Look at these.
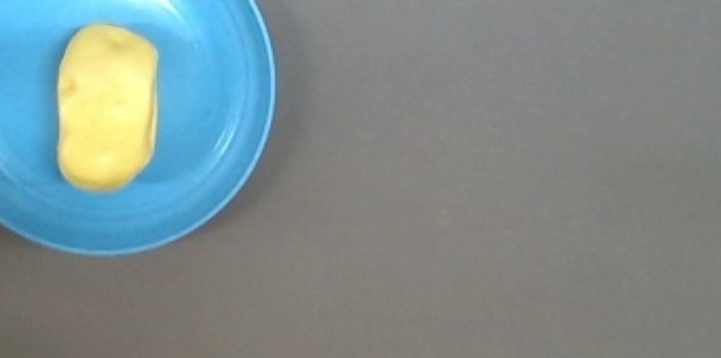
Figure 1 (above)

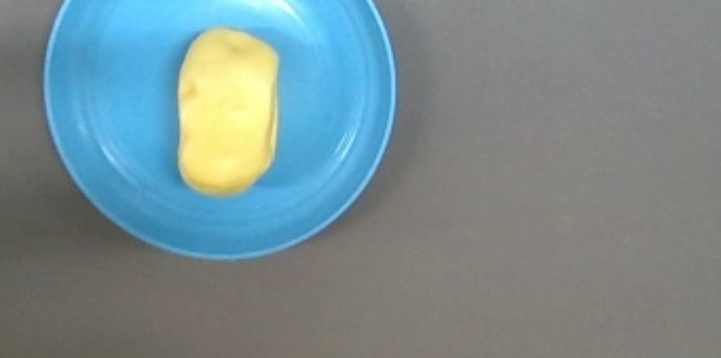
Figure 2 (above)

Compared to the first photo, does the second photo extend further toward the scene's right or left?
left

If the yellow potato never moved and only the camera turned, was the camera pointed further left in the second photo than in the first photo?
yes

